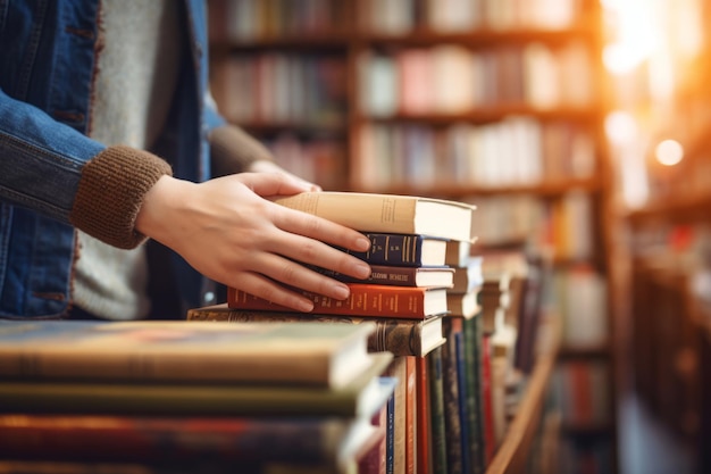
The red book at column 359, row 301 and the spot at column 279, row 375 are 20.0 cm apart.
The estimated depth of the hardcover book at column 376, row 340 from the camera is 75.0 cm.
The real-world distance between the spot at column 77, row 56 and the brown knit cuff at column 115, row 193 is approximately 23.6 cm.
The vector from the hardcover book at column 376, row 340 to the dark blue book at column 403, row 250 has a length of 7.7 cm.
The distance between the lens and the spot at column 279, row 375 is 58.4 cm.
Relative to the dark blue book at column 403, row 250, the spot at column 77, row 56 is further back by 15.5 cm.
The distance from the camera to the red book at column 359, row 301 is 77.5 cm.
